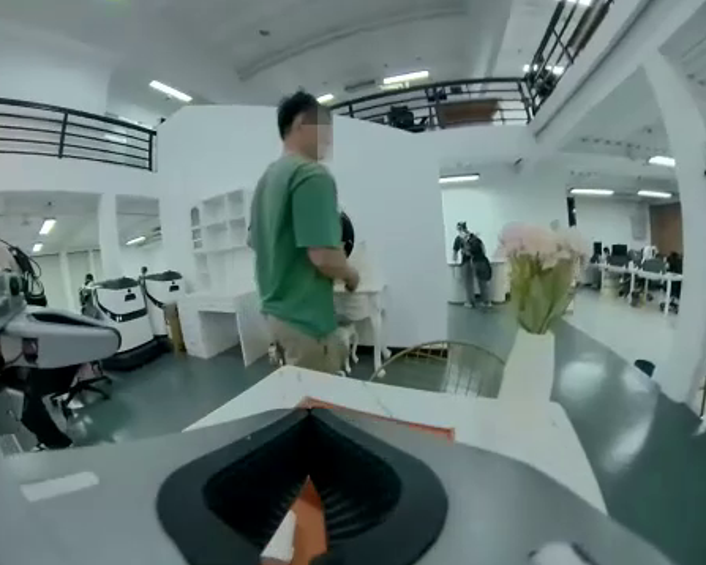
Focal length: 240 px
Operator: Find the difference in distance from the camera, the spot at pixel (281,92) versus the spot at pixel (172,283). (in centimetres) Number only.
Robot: 274
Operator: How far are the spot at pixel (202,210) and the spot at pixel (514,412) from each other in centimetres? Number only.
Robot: 318
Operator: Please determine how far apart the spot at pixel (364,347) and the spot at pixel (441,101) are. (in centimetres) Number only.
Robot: 375
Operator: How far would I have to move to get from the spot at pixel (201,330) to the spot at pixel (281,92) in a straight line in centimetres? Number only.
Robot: 656
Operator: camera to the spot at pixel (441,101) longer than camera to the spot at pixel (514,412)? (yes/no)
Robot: Yes
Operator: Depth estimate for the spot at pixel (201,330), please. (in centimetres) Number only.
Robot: 228
